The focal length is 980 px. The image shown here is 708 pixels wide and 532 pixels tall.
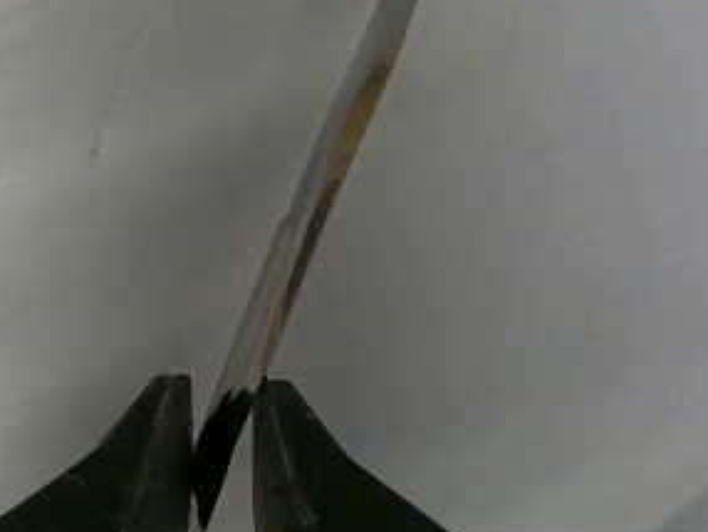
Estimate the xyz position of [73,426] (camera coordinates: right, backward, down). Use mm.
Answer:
(-46, -157, 27)

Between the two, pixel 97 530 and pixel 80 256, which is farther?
pixel 80 256

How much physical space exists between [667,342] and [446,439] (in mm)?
44

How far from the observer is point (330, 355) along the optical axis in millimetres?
167

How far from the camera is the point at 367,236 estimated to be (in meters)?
0.17

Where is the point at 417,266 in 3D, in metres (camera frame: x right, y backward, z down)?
(0.010, -0.168, 0.000)

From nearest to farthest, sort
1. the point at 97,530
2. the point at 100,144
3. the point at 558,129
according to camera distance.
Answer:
the point at 97,530
the point at 100,144
the point at 558,129

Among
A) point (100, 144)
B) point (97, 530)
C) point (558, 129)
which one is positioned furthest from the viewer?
point (558, 129)

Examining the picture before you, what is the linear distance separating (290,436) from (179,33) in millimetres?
68

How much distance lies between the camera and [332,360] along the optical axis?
0.550 ft

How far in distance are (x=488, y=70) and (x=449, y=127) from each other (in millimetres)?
11

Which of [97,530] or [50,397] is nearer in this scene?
[97,530]

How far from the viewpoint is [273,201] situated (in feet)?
0.52

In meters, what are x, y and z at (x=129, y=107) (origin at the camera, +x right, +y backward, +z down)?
(-0.035, -0.149, -0.025)

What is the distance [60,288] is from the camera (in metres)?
0.15

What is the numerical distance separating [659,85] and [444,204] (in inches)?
1.67

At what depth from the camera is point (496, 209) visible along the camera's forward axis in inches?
6.70

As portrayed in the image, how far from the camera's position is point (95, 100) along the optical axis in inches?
5.80

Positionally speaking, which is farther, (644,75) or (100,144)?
(644,75)

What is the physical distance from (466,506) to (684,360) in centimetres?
4.8

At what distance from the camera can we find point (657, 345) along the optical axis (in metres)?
0.18

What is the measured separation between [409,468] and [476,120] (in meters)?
0.06

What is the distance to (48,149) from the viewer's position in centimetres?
14.7
